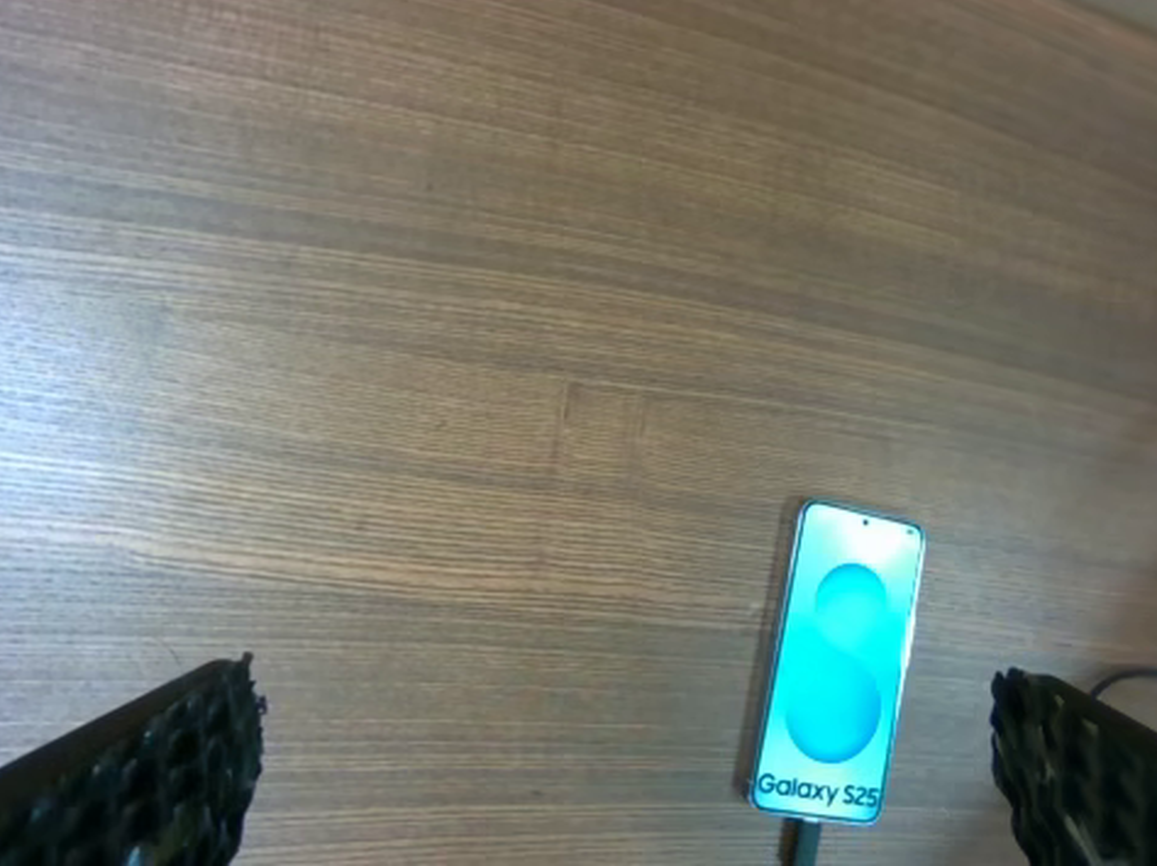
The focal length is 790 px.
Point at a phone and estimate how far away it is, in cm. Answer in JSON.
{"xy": [855, 559], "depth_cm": 38.9}
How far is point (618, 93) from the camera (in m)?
0.384
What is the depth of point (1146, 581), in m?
0.455
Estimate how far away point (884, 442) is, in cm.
41.0
